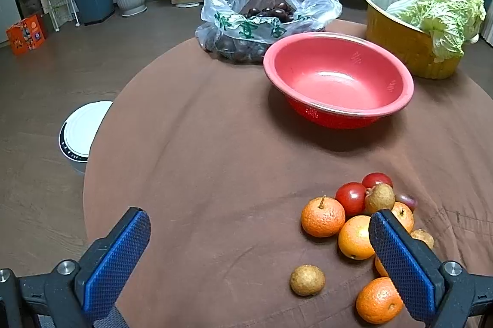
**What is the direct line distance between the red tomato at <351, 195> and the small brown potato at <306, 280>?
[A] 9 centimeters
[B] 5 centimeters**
[A] 9 centimeters

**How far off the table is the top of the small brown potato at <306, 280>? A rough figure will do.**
2 centimeters

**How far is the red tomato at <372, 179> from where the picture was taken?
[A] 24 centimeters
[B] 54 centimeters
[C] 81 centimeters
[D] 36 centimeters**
[A] 24 centimeters

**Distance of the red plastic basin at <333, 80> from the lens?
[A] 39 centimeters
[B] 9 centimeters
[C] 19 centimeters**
[A] 39 centimeters

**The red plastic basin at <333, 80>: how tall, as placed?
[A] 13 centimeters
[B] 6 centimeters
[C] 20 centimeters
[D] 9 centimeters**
[B] 6 centimeters

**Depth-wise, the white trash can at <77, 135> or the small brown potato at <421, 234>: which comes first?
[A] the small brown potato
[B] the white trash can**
[A] the small brown potato

